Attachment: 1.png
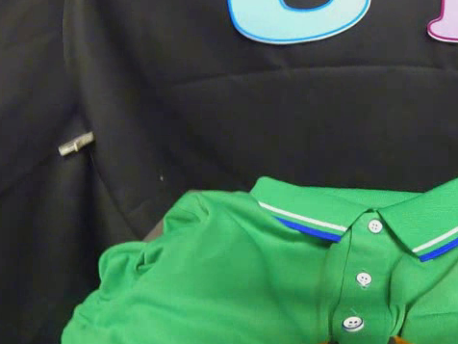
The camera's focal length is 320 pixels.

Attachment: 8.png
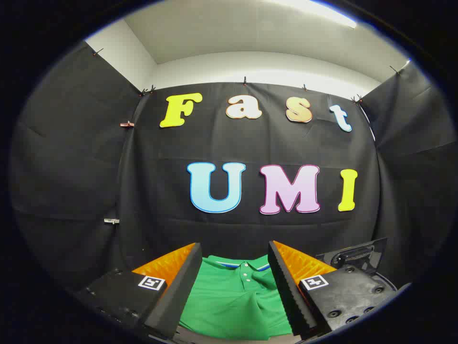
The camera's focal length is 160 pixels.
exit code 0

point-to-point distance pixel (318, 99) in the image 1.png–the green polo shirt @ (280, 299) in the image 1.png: 552 millimeters
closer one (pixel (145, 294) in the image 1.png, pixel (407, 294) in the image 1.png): Pixel (407, 294) in the image 1.png
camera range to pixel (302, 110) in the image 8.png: 911 millimeters
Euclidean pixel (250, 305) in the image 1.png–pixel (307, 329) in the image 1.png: 32 millimeters
